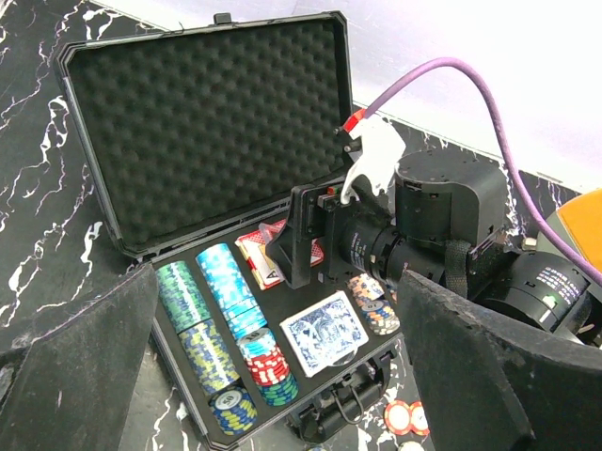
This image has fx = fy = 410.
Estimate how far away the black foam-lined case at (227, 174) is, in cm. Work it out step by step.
True span ~ 40.9 cm
Edge pixels: (199, 29), (276, 420)
Span in the image = sqrt((276 - 199)**2 + (420 - 29)**2) = 399 px
Distance from the camera = focal length * true span / span in the image = 410 * 40.9 / 399 = 42.0 cm
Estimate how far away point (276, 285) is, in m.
0.468
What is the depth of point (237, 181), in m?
0.490
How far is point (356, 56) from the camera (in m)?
0.646
